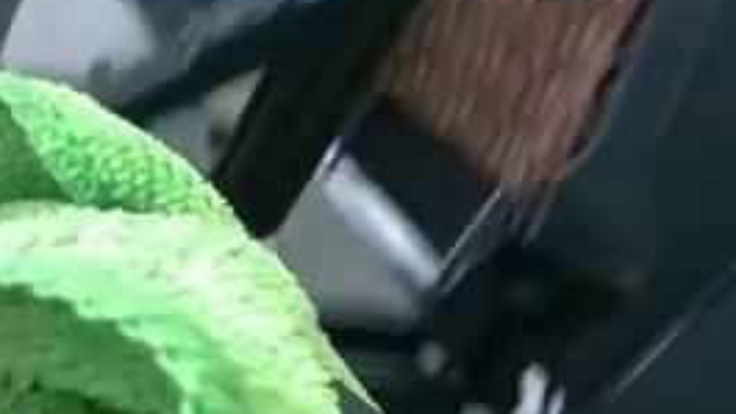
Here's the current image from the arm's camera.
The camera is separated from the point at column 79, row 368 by 7.0cm.
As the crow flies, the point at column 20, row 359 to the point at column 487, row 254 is 51.8cm.
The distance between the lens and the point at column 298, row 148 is 43.0cm.
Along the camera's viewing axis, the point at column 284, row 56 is 40.1cm out.
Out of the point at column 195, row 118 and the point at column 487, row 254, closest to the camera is the point at column 195, row 118.
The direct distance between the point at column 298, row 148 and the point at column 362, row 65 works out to 5.0cm.
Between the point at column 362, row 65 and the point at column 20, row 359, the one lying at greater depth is the point at column 362, row 65.
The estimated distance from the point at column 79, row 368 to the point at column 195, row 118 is 34.1cm.
